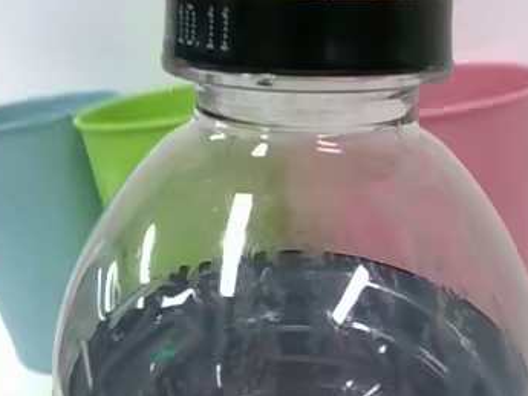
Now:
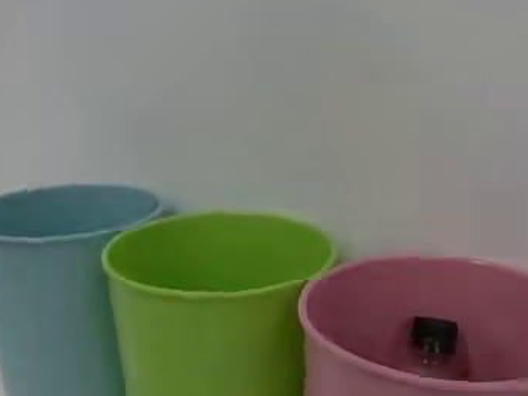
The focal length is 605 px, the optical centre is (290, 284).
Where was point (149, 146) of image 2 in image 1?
[93, 47]
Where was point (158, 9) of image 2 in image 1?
out of view
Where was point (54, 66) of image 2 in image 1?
out of view
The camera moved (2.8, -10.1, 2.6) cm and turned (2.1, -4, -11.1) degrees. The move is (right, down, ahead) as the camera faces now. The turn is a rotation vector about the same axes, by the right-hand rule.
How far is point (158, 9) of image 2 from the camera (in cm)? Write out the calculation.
In image 1: out of view, so can't triangulate
Estimated depth ≈ 49.1 cm
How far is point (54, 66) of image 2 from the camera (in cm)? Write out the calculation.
In image 1: out of view, so can't triangulate
Estimated depth ≈ 58.7 cm
